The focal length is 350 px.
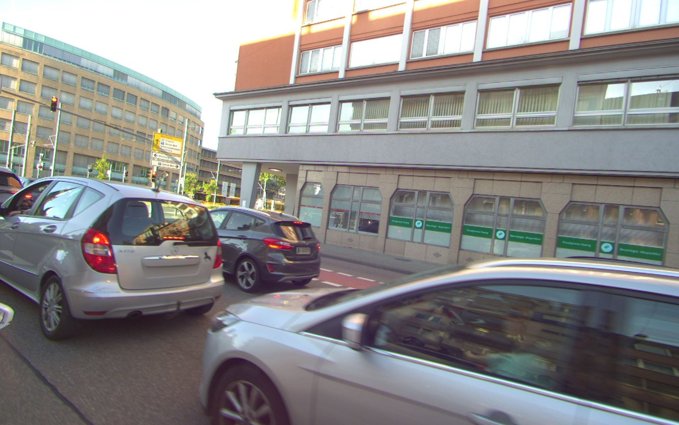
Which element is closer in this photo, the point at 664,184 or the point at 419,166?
the point at 664,184

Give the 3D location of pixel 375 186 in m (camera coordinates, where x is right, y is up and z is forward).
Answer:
(1.65, 1.63, 16.94)

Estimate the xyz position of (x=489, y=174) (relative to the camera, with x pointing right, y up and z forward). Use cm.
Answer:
(602, 186, 1418)

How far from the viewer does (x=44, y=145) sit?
63.3 m

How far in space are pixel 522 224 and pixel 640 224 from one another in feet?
11.9

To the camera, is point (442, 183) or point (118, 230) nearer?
point (118, 230)

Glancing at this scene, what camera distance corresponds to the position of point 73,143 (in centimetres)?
6628

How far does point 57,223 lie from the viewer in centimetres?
362

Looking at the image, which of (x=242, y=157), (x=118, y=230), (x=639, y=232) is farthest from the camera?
(x=242, y=157)

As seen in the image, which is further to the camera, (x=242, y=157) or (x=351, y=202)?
(x=242, y=157)

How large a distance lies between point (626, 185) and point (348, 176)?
1108cm

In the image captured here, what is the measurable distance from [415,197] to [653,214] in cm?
831

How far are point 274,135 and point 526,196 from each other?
43.7ft

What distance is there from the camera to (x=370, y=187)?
673 inches

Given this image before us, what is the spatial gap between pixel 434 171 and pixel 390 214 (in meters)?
2.84

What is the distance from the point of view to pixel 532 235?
1334 cm

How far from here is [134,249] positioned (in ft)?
11.4

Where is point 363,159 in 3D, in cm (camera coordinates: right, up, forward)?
(107, 290, 1687)

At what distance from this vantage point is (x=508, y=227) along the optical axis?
1378 cm

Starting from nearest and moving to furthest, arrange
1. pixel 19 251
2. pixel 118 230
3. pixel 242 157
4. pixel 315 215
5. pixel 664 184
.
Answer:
pixel 118 230, pixel 19 251, pixel 664 184, pixel 315 215, pixel 242 157

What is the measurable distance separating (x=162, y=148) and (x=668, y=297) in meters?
30.0

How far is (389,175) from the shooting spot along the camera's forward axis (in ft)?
54.1

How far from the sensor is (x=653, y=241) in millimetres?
11901
